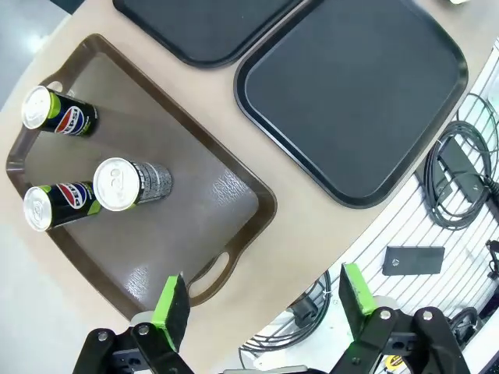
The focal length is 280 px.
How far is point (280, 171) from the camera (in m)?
0.369
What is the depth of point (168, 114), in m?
0.364
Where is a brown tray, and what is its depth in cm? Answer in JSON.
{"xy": [219, 206], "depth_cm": 37.2}
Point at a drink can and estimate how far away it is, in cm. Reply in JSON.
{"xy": [125, 183], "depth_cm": 25.4}
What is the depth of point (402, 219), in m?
0.522
